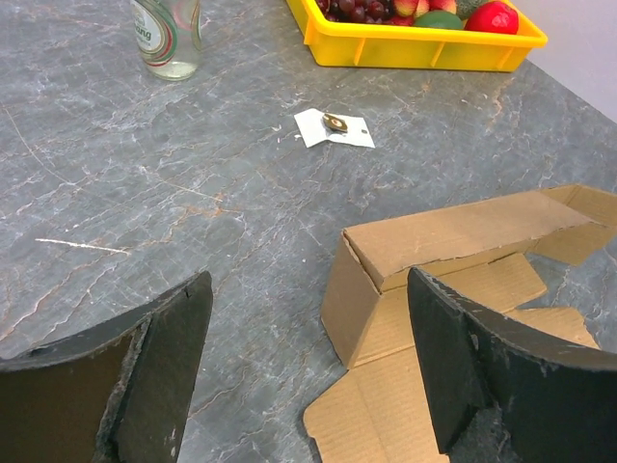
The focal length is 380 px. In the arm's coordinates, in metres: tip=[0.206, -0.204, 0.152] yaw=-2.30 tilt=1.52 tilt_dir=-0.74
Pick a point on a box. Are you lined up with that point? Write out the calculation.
Box: pixel (371, 419)
Going straight down, the gripper lands at: (271, 382)
Gap right in the picture ≈ 0.070 m
Gap up in the picture ≈ -0.020 m
Picture right, in the arm's axes = (cos(yaw), sin(yaw)) = (cos(-2.30), sin(-2.30)) = (-0.666, -0.746)
Picture up, in the arm's axes = (-sin(yaw), cos(yaw)) = (0.746, -0.666)
Move = gap right * picture right + gap up * picture up = 0.070 * (-0.666, -0.746) + (-0.020) * (0.746, -0.666) = (-0.062, -0.039) m
Target = tip + move = (0.206, -0.204) + (-0.062, -0.039) = (0.144, -0.243) m
Distance to move = sqrt((-0.062)^2 + (-0.039)^2) = 0.073 m
Lined up (within 0.02 m)? 0.073 >= 0.02, so no
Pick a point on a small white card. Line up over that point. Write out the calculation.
Small white card: pixel (309, 121)
Going straight down, the gripper lands at: (271, 382)
Gap right in the picture ≈ 0.023 m
Gap up in the picture ≈ 0.276 m
Picture right, in the arm's axes = (cos(yaw), sin(yaw)) = (cos(-2.30), sin(-2.30)) = (-0.666, -0.746)
Picture up, in the arm's axes = (-sin(yaw), cos(yaw)) = (0.746, -0.666)
Move = gap right * picture right + gap up * picture up = 0.023 * (-0.666, -0.746) + 0.276 * (0.746, -0.666) = (0.191, -0.201) m
Target = tip + move = (0.206, -0.204) + (0.191, -0.201) = (0.397, -0.405) m
Distance to move = sqrt(0.191^2 + (-0.201)^2) = 0.277 m
Lined up before the move (within 0.02 m)? 0.277 >= 0.02, so no
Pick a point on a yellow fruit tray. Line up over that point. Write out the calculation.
Yellow fruit tray: pixel (337, 43)
Going straight down, the gripper lands at: (271, 382)
Gap right in the picture ≈ 0.053 m
Gap up in the picture ≈ 0.396 m
Picture right, in the arm's axes = (cos(yaw), sin(yaw)) = (cos(-2.30), sin(-2.30)) = (-0.666, -0.746)
Picture up, in the arm's axes = (-sin(yaw), cos(yaw)) = (0.746, -0.666)
Move = gap right * picture right + gap up * picture up = 0.053 * (-0.666, -0.746) + 0.396 * (0.746, -0.666) = (0.260, -0.303) m
Target = tip + move = (0.206, -0.204) + (0.260, -0.303) = (0.466, -0.507) m
Distance to move = sqrt(0.260^2 + (-0.303)^2) = 0.399 m
Lined up before the move (within 0.02 m)? 0.399 >= 0.02, so no
